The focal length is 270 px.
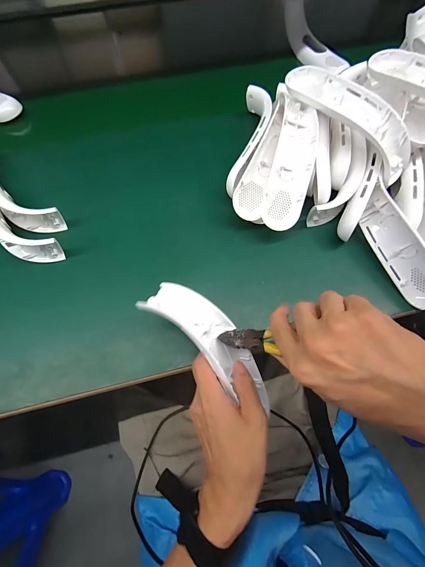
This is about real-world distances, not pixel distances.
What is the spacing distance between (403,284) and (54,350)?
0.442 m

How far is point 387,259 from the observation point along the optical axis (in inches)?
13.97

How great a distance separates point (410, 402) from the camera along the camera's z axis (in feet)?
0.541

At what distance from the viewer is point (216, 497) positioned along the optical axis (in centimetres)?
24.1

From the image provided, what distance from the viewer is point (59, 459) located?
88.5 cm

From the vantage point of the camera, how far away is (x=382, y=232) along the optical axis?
1.164 feet

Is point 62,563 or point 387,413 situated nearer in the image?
point 387,413

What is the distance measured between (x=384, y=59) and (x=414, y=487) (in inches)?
50.00

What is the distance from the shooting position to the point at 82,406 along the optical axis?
1097 mm

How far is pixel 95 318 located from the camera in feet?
1.122

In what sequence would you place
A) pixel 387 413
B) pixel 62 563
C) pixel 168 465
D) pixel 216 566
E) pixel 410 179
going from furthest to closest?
pixel 62 563
pixel 168 465
pixel 410 179
pixel 216 566
pixel 387 413

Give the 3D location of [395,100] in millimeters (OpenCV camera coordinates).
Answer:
(262, -263, 388)

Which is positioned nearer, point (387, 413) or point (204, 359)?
point (387, 413)

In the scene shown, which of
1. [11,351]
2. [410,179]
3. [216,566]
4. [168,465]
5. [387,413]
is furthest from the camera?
[168,465]

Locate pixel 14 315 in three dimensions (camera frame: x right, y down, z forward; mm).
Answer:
(-256, 41, 349)

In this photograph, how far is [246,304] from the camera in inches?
13.55

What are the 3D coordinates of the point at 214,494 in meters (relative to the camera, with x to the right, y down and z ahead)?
(0.002, 0.191, 0.244)

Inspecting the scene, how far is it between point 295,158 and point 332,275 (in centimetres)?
16.1

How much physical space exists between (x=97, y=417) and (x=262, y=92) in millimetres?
1260

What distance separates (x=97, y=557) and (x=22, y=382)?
1006mm

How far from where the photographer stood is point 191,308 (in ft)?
0.905

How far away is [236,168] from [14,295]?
0.346 metres

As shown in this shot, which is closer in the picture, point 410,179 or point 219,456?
point 219,456
